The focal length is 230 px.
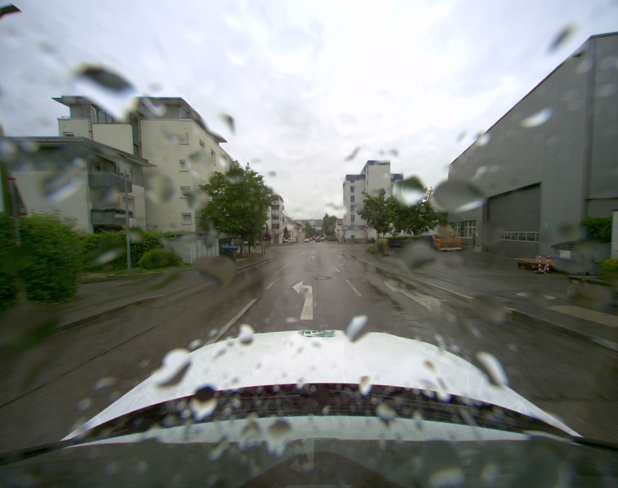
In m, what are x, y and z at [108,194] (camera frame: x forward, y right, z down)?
(19.30, -17.10, -3.95)

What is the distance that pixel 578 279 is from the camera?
5.49 m

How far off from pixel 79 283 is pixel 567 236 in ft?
69.3

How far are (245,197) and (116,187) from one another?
10072mm

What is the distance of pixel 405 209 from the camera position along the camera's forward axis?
36.2m

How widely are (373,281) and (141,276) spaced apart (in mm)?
12089

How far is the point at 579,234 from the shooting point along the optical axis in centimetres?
1113

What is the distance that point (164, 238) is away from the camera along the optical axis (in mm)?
16078

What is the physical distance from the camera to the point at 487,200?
21704 millimetres

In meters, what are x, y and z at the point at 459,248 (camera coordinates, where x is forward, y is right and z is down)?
(23.89, 15.11, 0.65)

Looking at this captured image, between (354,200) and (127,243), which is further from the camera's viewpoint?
(354,200)

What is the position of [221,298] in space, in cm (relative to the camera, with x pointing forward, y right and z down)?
(664, -264, 157)

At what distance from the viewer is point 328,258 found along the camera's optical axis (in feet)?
73.2

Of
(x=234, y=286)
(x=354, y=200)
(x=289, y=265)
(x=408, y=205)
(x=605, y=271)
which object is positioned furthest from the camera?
(x=354, y=200)

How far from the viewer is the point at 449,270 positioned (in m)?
11.5

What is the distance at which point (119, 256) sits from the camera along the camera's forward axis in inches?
563

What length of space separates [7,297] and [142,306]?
2.28 meters

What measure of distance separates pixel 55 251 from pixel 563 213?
20.9 meters

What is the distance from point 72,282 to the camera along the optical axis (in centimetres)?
592

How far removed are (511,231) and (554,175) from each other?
6.08 m

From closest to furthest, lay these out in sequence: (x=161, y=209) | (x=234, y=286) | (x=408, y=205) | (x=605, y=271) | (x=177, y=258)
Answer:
(x=605, y=271) < (x=234, y=286) < (x=177, y=258) < (x=161, y=209) < (x=408, y=205)

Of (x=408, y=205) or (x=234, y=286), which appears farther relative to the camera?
(x=408, y=205)

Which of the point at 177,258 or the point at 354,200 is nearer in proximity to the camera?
the point at 177,258
